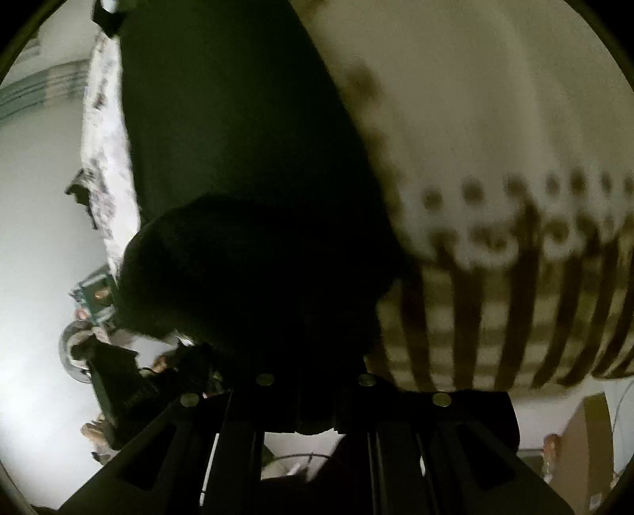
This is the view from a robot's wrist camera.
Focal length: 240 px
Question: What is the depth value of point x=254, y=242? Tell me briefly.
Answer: Point x=254, y=242 lies at roughly 129 millimeters from the camera.

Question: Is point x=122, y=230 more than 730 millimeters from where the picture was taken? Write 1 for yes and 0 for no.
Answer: 0

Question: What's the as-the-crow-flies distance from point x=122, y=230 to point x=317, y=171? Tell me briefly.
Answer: Measured in 3D, the distance from point x=122, y=230 to point x=317, y=171 is 594 millimeters.

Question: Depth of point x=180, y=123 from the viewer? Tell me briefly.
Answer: Along the camera's viewing axis, point x=180, y=123 is 147 millimeters out.

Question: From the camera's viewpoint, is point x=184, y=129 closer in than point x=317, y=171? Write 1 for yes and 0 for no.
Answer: 0

